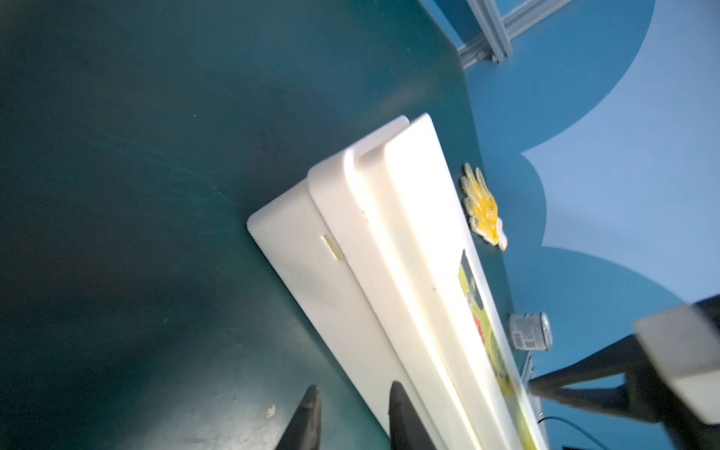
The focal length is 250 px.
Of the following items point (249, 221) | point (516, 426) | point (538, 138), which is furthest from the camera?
point (538, 138)

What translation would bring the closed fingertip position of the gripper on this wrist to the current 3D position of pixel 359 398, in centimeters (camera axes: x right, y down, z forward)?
(0.3, 6.4, 9.6)

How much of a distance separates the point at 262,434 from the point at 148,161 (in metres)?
0.142

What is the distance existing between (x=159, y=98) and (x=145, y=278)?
0.082 meters

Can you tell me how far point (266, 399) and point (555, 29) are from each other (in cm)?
79.6

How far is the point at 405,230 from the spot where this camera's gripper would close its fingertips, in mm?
56

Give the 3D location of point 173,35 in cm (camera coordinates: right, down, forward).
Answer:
(-9.7, -10.0, 13.3)

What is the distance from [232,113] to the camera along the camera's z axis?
151mm

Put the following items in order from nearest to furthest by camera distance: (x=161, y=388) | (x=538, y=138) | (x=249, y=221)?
(x=161, y=388), (x=249, y=221), (x=538, y=138)

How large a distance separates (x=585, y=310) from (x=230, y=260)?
72.2 centimetres

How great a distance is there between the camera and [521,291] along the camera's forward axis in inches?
24.10

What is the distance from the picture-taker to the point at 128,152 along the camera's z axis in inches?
4.42

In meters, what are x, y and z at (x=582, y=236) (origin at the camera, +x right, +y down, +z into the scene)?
(0.490, -0.003, 0.543)

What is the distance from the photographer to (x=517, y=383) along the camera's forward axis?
0.610 ft

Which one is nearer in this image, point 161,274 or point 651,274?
point 161,274

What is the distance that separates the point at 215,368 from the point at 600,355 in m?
0.251

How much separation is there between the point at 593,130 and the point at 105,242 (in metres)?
0.753

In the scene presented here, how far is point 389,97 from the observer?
30.1 cm

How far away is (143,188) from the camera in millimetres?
114

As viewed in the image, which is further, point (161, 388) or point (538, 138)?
point (538, 138)

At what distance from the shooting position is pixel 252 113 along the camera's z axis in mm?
161

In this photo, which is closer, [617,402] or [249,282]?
[249,282]

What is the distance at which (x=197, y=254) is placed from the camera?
126 mm

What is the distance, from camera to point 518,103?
58.4 cm

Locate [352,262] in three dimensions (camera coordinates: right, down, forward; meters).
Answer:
(-0.002, 0.011, 0.111)

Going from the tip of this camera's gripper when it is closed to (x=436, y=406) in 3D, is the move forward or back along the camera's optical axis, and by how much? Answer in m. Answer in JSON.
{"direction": "forward", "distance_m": 0.043}

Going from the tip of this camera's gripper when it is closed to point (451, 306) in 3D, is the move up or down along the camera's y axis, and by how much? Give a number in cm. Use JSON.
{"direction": "up", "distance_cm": 2.2}
